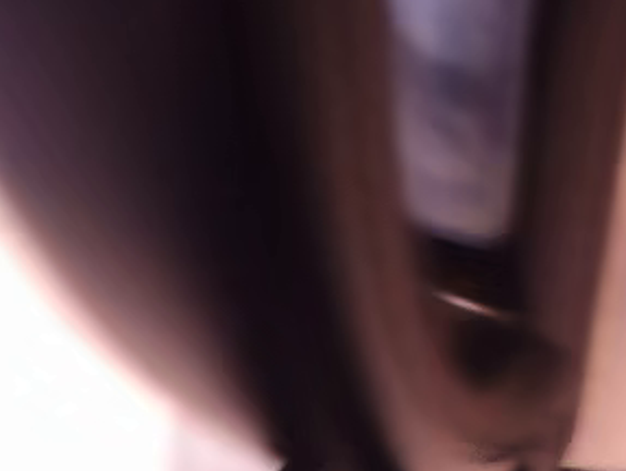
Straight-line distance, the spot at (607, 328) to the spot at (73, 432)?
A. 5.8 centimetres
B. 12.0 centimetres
B. 12.0 centimetres
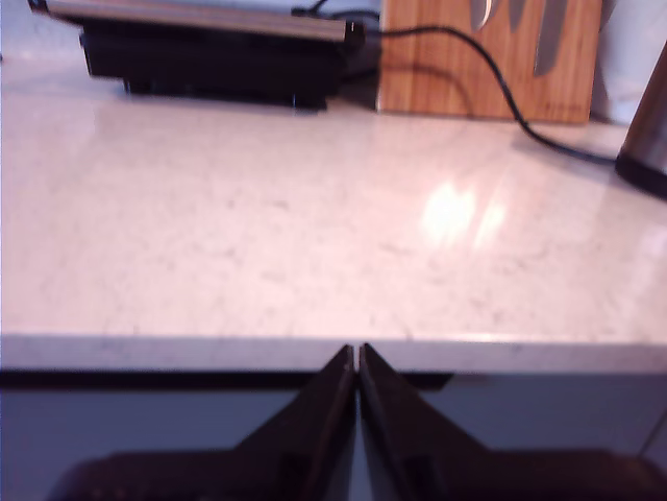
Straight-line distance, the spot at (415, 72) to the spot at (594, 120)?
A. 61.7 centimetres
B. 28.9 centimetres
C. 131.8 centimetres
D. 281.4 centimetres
B. 28.9 centimetres
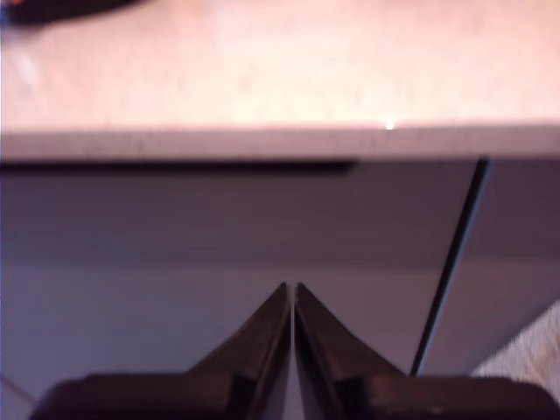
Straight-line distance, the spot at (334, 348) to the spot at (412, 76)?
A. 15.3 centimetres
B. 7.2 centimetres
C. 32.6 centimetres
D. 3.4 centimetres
A. 15.3 centimetres
